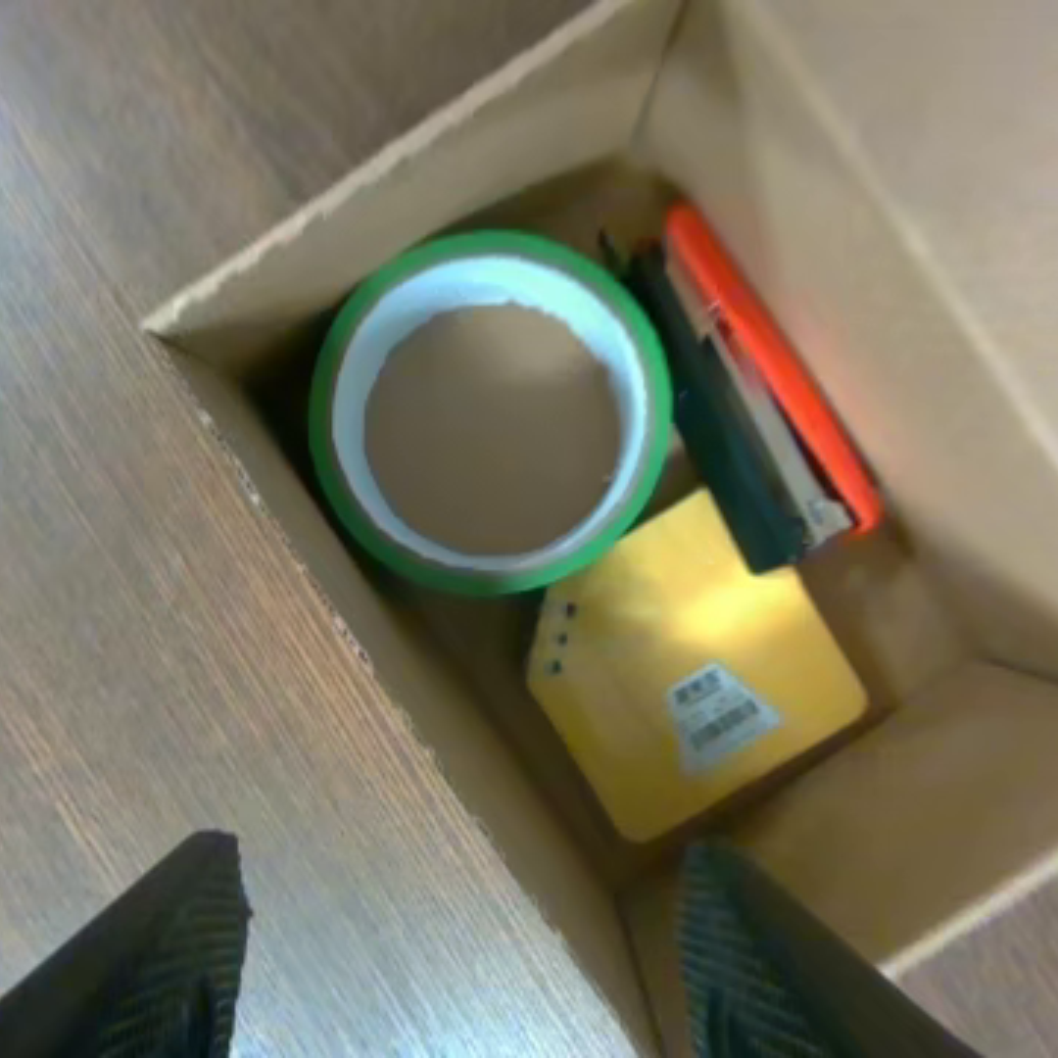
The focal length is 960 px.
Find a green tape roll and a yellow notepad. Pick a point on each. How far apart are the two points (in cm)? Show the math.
Green tape roll: pixel (489, 412), depth ≈ 28.6 cm
Yellow notepad: pixel (697, 700), depth ≈ 26.8 cm
Gap in the image plane ≈ 10.1 cm
Depth gap = 28.6 − 26.8 = 1.8 cm
Straight-line distance = √(gap in the image plane² + depth gap²) = √(10.1² + 1.8²) = 10.3 cm
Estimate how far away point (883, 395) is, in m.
0.23
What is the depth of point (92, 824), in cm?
29.9
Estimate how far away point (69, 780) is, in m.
0.30
